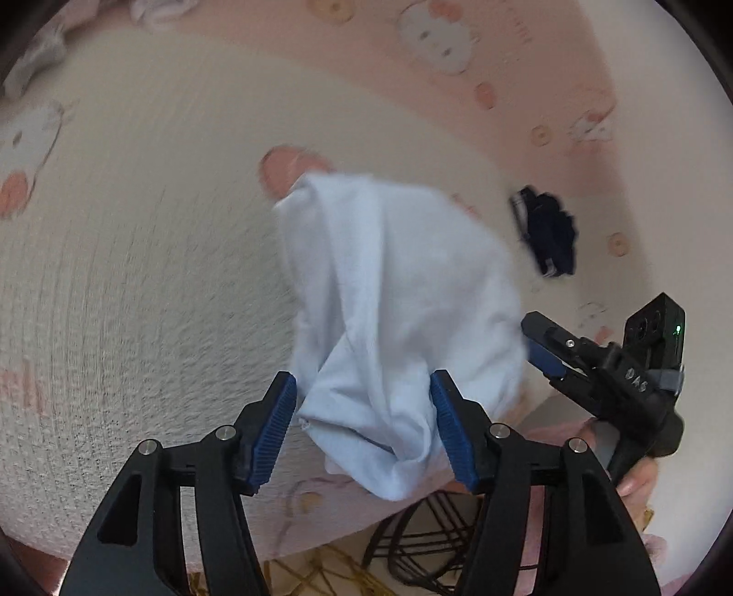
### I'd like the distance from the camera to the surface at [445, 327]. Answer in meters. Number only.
0.122

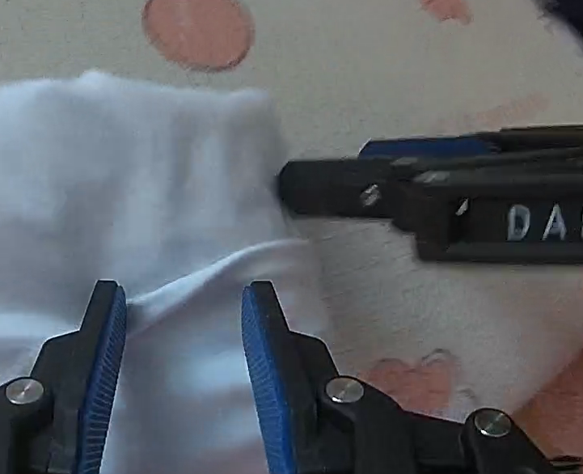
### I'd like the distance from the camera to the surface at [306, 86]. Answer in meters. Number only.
0.221

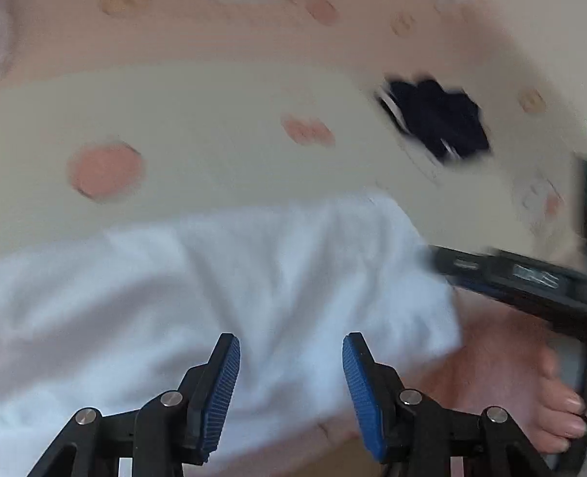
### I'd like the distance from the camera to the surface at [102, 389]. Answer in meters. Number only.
0.131

